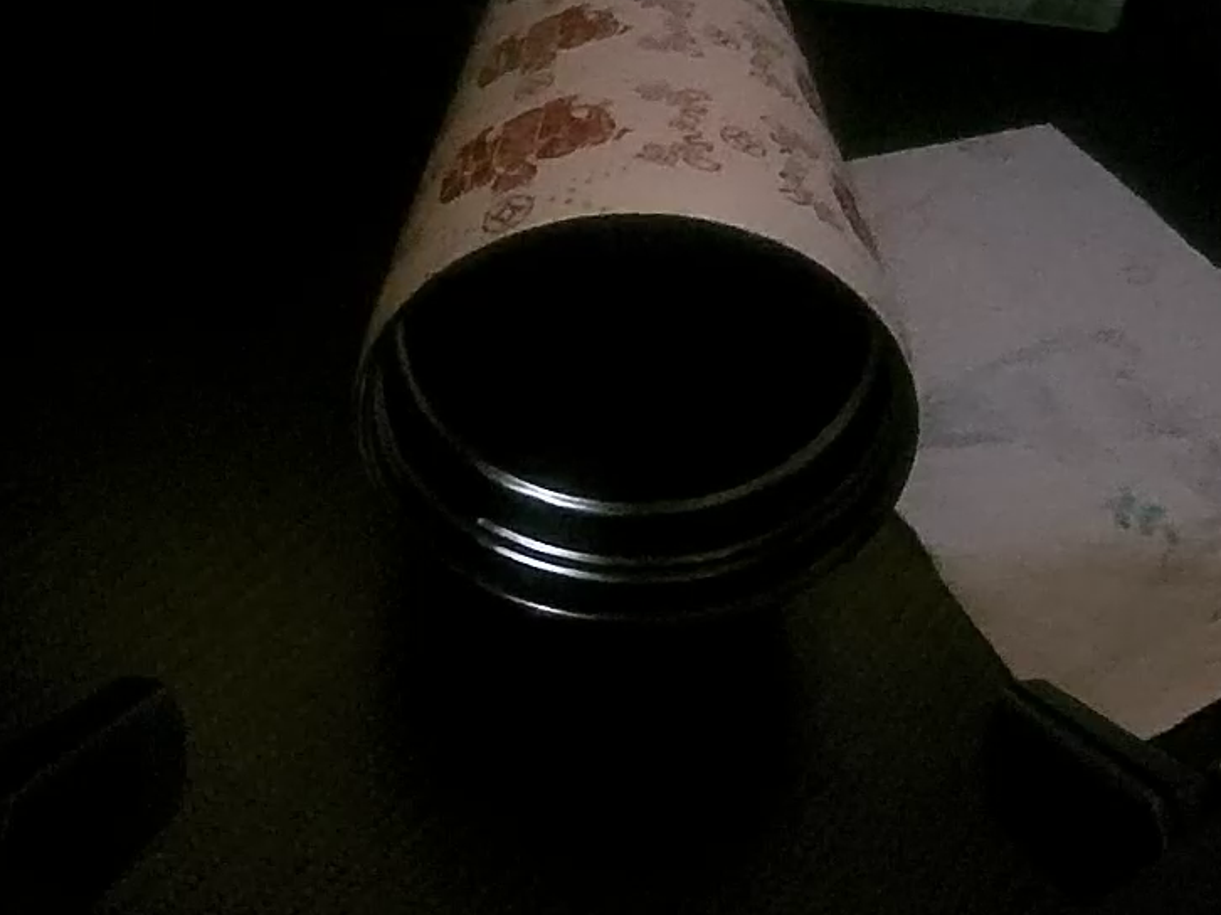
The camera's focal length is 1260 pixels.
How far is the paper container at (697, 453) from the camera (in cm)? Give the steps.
Actual size ≈ 7.9 cm
Opposite edges: (363, 357), (845, 176)
Size in pixels = sqrt((845 - 363)^2 + (357 - 176)^2) = 515 px
Depth = focal length * actual size / size in pixels = 1260 * 7.9 / 515 = 19.3 cm
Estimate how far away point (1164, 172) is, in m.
0.36
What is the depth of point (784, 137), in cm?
19.7
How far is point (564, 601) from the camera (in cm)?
20.1
